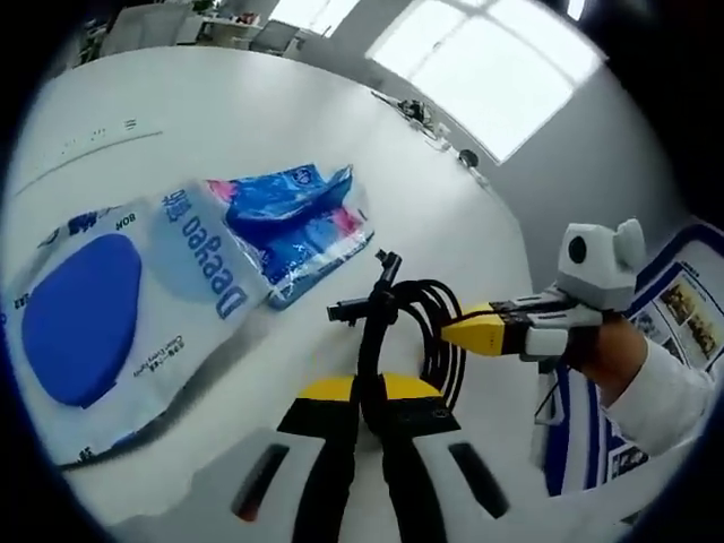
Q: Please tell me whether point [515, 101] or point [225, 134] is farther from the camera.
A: Given point [515, 101] and point [225, 134], the farther one from the lens is point [515, 101].
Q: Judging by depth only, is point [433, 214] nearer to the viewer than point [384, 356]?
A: no
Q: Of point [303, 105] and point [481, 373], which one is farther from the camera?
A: Of the two, point [481, 373] and point [303, 105], the farther is point [303, 105].
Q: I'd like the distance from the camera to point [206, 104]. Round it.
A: The range from the camera to point [206, 104] is 20 cm.
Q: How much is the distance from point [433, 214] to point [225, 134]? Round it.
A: The vector from point [433, 214] to point [225, 134] has a length of 32 cm.
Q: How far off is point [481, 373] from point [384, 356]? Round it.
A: Taking depth into account, point [384, 356] and point [481, 373] are 13 cm apart.
